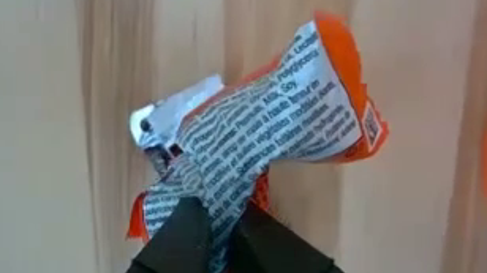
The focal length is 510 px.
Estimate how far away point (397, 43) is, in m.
0.168
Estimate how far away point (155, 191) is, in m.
0.114
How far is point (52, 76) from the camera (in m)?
0.152
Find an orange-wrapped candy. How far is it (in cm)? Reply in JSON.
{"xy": [271, 136], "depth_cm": 9.5}
